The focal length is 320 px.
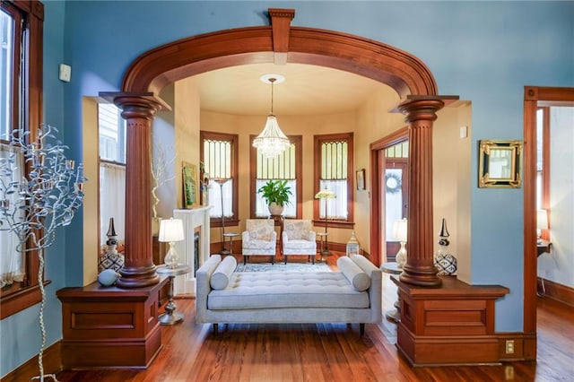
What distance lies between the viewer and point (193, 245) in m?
4.60

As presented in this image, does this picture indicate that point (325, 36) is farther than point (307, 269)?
No

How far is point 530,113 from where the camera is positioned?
9.50ft

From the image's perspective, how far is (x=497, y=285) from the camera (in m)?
2.87

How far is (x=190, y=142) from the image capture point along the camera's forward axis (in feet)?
17.3

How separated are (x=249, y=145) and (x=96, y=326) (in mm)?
5752

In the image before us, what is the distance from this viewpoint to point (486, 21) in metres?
2.90

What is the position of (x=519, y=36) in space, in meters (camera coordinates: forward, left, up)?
(2.90, -2.11, 1.40)

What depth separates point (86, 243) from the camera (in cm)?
283

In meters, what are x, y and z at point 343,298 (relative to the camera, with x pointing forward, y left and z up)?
(3.27, -0.58, -1.10)

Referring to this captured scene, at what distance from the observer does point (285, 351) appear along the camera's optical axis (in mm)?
3020

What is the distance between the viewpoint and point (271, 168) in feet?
26.6

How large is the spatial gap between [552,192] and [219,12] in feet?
16.1

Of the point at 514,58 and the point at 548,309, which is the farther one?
the point at 548,309

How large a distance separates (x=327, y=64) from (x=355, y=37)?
0.34 m

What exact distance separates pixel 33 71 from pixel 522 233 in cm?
432

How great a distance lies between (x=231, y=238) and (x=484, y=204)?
18.6 feet

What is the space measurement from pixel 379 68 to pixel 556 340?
3.27 m

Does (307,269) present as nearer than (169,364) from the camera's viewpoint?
No

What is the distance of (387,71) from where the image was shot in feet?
9.43

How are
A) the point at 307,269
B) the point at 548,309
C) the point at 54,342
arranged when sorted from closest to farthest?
1. the point at 54,342
2. the point at 548,309
3. the point at 307,269

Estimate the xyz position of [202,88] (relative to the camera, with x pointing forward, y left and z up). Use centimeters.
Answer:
(582, 154, 187)

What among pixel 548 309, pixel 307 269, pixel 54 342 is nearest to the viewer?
pixel 54 342
